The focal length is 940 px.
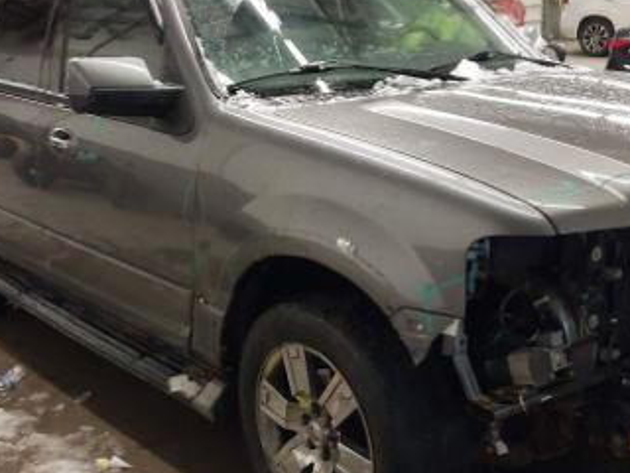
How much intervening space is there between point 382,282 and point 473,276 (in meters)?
0.22

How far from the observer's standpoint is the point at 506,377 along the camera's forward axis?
235 centimetres

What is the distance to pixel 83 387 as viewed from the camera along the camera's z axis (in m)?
4.10

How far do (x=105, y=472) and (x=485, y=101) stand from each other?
1.87 metres

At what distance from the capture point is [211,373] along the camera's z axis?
10.3ft

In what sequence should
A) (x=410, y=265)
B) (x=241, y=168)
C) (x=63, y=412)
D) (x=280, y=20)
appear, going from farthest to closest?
(x=63, y=412)
(x=280, y=20)
(x=241, y=168)
(x=410, y=265)

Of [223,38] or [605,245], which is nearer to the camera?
[605,245]

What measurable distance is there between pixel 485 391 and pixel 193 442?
61.2 inches

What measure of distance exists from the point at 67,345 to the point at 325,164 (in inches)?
98.1

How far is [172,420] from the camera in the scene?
12.4ft

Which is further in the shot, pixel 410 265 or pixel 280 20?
pixel 280 20

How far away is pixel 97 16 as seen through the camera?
11.5 ft

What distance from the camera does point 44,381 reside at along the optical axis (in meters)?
4.17

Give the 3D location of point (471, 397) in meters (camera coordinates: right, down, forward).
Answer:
(0.38, 0.39, 2.29)

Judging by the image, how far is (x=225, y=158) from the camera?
282 centimetres

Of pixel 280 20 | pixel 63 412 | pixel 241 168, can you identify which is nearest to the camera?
pixel 241 168

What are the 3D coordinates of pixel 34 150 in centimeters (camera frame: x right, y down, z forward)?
(-112, -34, 369)

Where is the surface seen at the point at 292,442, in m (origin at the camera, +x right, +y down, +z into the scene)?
(-0.07, 0.62, 2.81)

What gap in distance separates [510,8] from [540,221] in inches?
704

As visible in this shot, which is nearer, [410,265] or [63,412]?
[410,265]

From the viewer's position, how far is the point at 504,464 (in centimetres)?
265

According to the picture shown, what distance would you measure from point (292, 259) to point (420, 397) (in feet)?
1.82

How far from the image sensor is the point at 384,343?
2.49 meters
